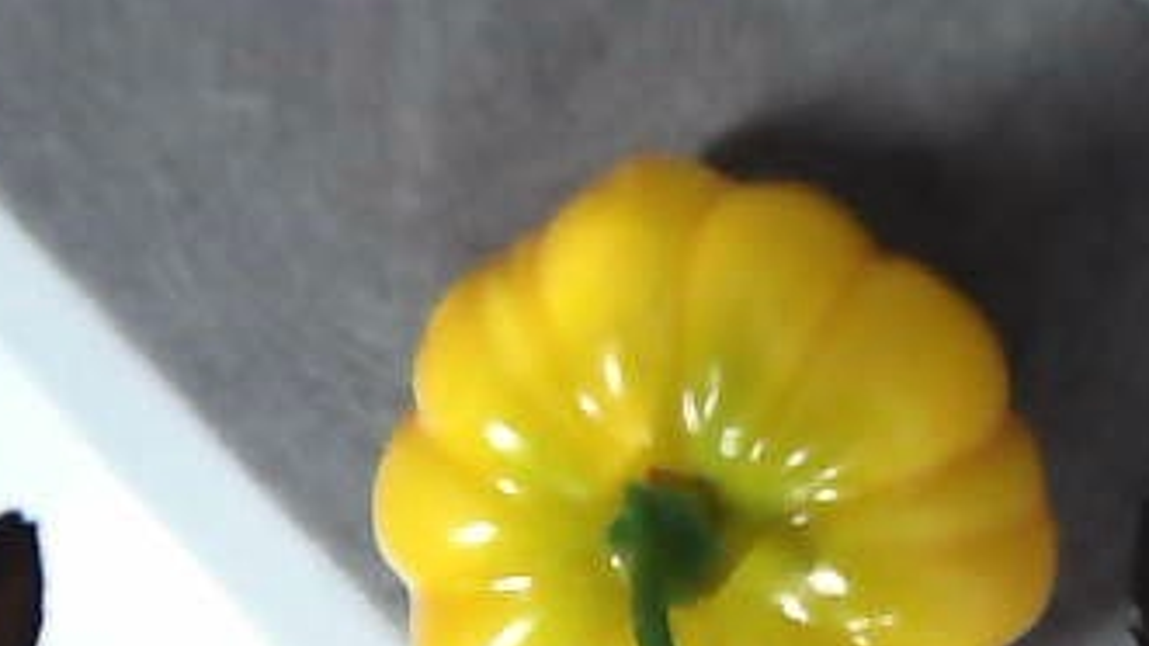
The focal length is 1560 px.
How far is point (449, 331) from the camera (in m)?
0.195
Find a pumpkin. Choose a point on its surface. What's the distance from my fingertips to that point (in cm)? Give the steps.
Where the fingertips would meet: pixel (599, 558), depth ≈ 12.3 cm
Pumpkin: pixel (716, 505), depth ≈ 17.7 cm
Ahead = object depth - fingertip depth = 17.7 - 12.3 = 5.4 cm
Right of the fingertips ≈ 1.4 cm
Down from the fingertips ≈ 0.7 cm
Total distance = √(ahead² + right² + down²) = √(5.4² + 1.4² + 0.7²) = 5.6 cm
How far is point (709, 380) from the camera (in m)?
0.178
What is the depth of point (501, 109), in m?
0.231
